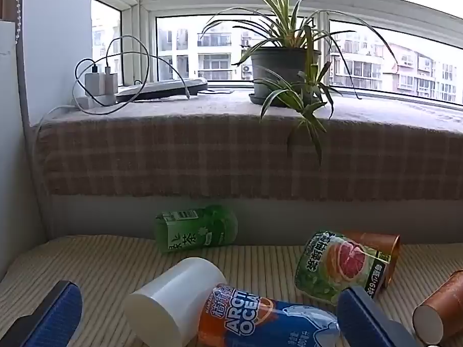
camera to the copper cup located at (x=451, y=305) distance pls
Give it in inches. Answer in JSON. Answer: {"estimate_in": 9.4}
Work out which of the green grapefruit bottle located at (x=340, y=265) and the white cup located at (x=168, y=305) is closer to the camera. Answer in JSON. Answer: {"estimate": "white cup"}
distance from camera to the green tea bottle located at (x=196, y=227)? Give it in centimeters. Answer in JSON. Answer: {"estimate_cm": 44.3}
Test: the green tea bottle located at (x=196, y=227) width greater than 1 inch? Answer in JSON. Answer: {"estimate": true}
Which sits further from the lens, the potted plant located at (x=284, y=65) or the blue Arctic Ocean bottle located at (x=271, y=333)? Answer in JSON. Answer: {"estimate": "potted plant"}
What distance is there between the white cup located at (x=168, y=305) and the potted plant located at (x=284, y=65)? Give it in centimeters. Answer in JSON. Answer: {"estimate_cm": 46.3}
